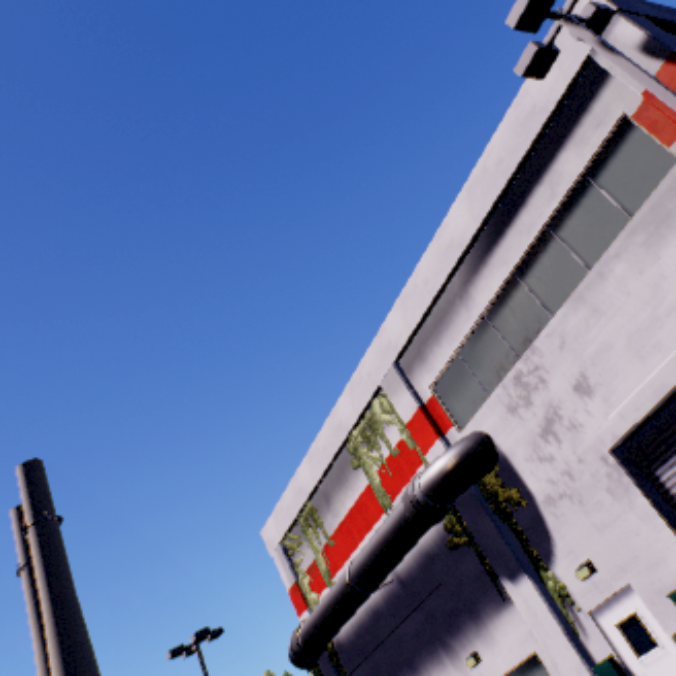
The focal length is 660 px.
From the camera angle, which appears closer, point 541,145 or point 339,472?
point 541,145

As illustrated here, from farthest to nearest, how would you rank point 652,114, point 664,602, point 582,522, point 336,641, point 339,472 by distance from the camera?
1. point 336,641
2. point 339,472
3. point 582,522
4. point 664,602
5. point 652,114

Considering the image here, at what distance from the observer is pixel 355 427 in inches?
854

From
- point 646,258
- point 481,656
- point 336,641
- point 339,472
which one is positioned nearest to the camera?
point 646,258

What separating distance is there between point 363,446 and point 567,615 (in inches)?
303

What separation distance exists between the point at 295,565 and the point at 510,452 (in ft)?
42.3

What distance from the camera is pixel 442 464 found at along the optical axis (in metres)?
17.1

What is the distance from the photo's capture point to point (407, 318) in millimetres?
18376

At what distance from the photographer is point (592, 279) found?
13.6m

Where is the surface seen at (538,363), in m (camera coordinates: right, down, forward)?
(4.64, 0.49, 15.20)

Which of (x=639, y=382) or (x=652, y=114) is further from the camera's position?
(x=639, y=382)

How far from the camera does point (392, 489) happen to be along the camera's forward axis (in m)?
20.7

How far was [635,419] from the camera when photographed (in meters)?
13.5

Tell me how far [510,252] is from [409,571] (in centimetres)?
1044

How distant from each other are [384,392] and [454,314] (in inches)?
160

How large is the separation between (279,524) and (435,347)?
472 inches

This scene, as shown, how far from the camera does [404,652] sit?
2156cm

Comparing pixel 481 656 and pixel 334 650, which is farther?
pixel 334 650

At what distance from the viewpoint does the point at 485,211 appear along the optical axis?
50.2 feet

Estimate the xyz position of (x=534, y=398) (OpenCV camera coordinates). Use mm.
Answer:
(4598, 1288, 15510)

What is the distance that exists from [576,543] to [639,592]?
5.08 feet

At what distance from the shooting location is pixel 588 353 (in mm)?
14055

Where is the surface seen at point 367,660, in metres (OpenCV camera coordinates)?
(1.08, 10.10, 23.40)
